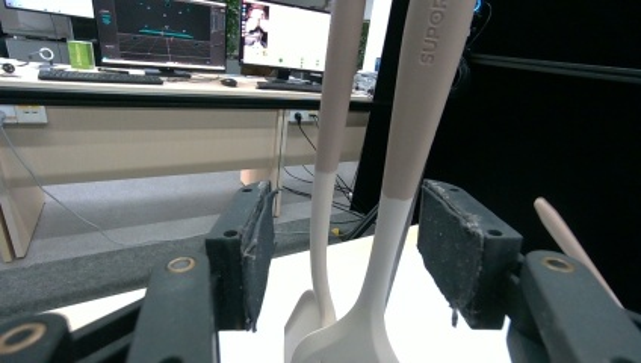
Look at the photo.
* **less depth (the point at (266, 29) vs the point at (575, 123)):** the point at (575, 123)
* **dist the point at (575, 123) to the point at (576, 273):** 1312 mm
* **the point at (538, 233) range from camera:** 1215 mm
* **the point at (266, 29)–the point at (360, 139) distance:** 839 mm
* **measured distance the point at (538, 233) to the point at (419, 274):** 920 mm
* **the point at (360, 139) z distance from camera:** 2057 mm
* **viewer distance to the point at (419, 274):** 562 mm
